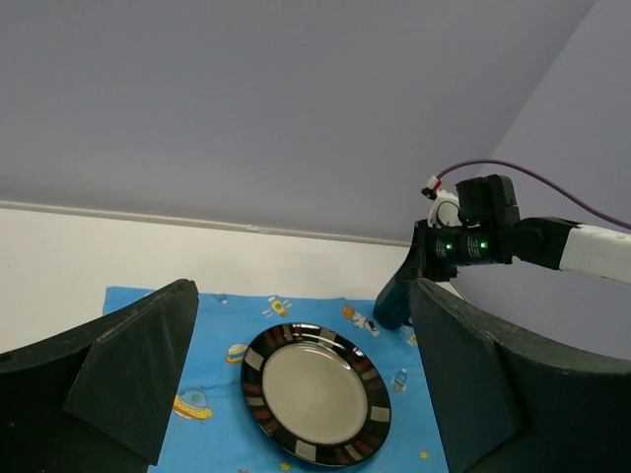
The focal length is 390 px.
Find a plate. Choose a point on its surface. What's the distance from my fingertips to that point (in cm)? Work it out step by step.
Where the fingertips would meet: at (303, 284), depth ≈ 14.9 cm
Plate: at (316, 394), depth ≈ 53.7 cm
Forward = object depth − fingertip depth = 53.7 − 14.9 = 38.8 cm
Right of the fingertips ≈ 0.4 cm
Down from the fingertips ≈ 19.6 cm
Distance = √(forward² + right² + down²) = √(38.8² + 0.4² + 19.6²) = 43.5 cm
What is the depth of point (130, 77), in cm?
57.1
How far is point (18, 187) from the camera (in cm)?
61.5
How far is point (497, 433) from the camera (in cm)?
7.9
